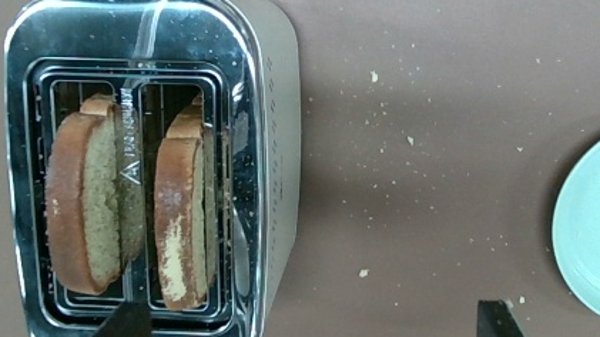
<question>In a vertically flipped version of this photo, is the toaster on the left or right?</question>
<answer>left</answer>
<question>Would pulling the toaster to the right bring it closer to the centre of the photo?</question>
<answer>yes</answer>
